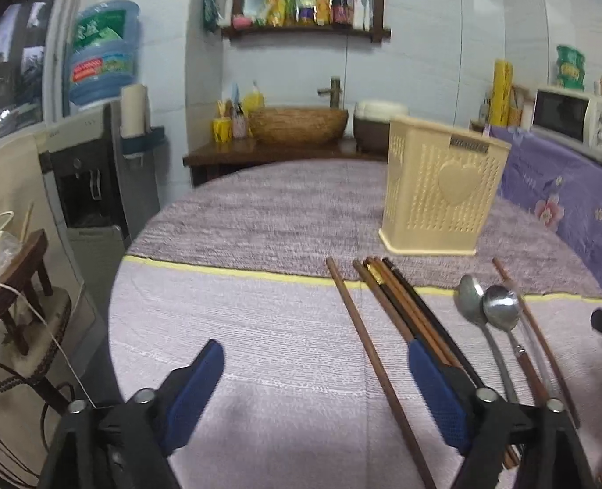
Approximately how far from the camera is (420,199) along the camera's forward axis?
26.9 centimetres

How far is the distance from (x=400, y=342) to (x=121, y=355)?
230 millimetres

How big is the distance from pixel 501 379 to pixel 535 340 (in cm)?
7.8

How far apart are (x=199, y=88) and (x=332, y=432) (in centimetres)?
116.0

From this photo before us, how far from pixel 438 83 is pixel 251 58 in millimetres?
927

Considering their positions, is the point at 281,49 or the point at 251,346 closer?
the point at 251,346

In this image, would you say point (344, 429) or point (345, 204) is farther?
point (345, 204)

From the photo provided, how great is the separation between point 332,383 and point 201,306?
0.441ft

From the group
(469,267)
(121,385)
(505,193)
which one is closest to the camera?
(121,385)

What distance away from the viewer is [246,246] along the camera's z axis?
0.317m

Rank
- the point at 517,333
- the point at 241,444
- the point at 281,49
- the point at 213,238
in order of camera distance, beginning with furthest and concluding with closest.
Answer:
the point at 281,49, the point at 213,238, the point at 517,333, the point at 241,444

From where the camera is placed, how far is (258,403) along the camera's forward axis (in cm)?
14.9

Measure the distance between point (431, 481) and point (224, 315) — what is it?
0.201 m

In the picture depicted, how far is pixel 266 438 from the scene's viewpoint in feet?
0.420

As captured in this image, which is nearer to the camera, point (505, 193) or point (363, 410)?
point (363, 410)

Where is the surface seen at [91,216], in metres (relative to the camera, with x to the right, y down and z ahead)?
(-0.751, -0.119, 0.747)

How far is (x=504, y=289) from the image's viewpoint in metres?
0.209

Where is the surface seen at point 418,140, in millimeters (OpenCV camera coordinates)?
(112, -104, 232)

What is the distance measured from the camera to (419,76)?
3.461ft

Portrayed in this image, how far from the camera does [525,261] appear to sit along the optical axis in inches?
11.54

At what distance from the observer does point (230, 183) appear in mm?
528

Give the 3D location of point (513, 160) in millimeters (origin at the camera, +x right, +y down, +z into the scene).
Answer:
(864, -375, 817)

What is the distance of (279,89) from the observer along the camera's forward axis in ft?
3.739
